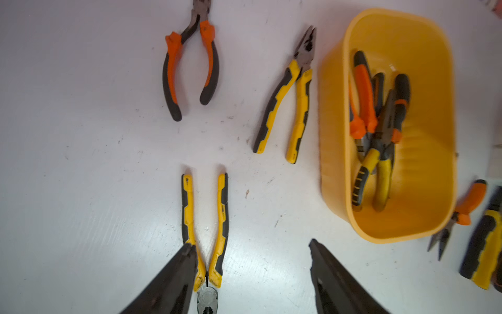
the move, not forward, that aims the claw at the yellow blunt plier at (211, 276)? left: 4.6 centimetres, then down: 12.1 centimetres
How far should I advance the hand so its fingertips are level with the yellow blunt plier at (211, 276)? 5.9 centimetres
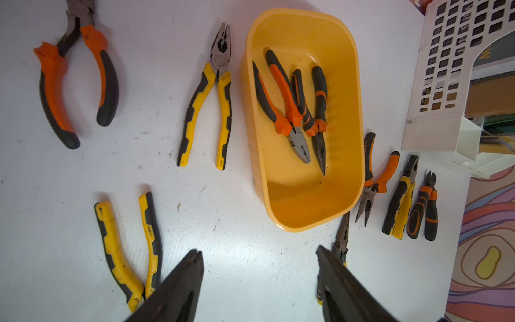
the move, not forward, that aims the claw at the pliers at (51, 54)? left: 19.1 centimetres, then up: 9.3 centimetres
How far should I advance the hand so its fingertips are level with the pliers at (51, 54)? 12.6 centimetres
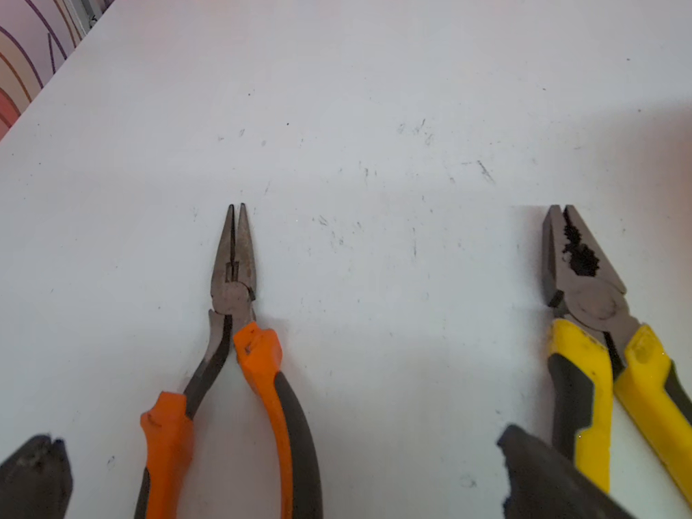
How far should I advance the hand so its fingertips are level with the pliers at (169, 421)? 4.8 centimetres
